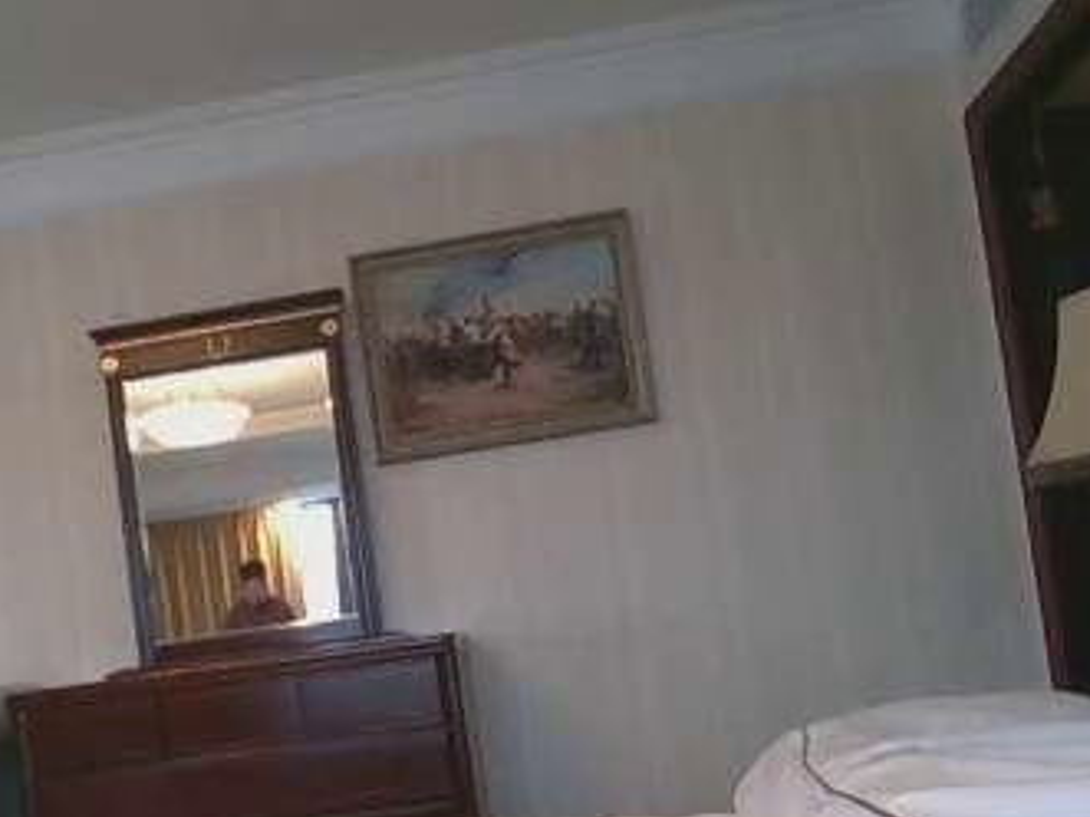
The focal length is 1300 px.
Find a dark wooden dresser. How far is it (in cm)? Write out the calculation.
Pixel: (242, 739)
Endpoints: (21, 764), (465, 732)
Apparent span = √((465 − 21)² + (764 − 732)²) = 445 px
Physical span ≈ 108.6 cm
Depth = focal length × physical span / apparent span = 1300 × 108.6 / 445 = 317.3 cm
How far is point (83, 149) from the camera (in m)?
3.654
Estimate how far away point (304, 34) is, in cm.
323.9
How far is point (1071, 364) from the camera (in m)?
2.185
